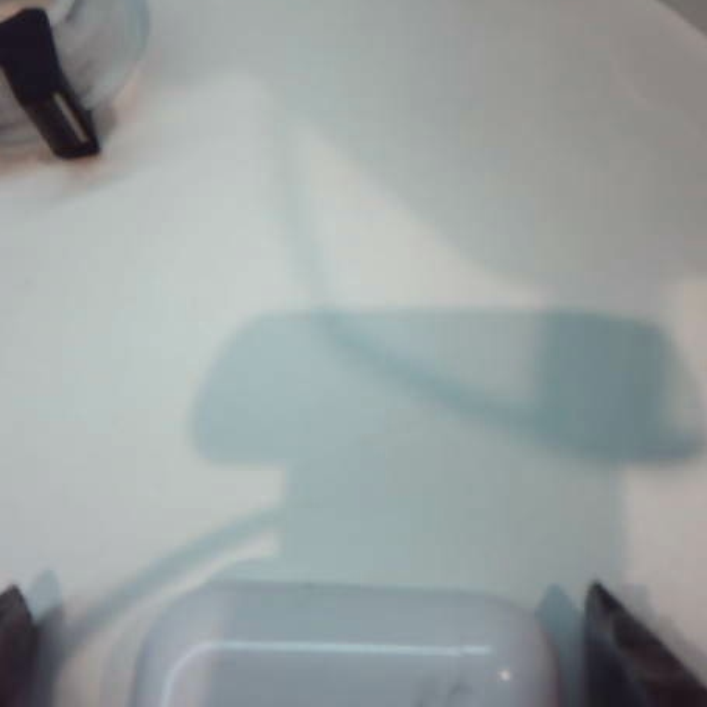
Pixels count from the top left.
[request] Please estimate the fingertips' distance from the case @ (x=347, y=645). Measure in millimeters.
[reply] 7 mm.
